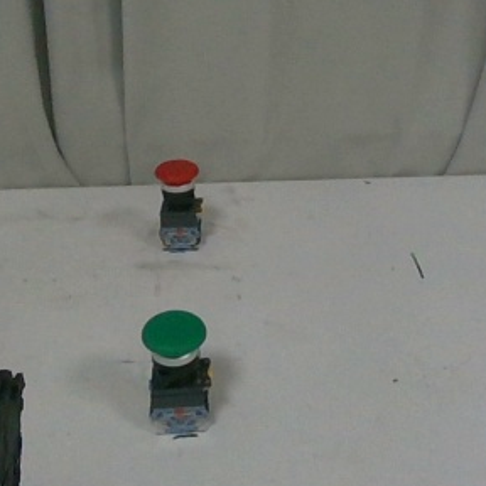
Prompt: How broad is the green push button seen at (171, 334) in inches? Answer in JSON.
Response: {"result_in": 1.4}

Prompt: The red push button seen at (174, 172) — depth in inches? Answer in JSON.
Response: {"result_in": 22.5}

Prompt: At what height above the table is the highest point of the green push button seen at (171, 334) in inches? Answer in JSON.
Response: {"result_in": 3.0}

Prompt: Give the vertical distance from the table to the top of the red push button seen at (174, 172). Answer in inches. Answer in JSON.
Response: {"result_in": 3.0}

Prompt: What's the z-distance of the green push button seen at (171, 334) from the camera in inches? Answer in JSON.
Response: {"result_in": 15.4}

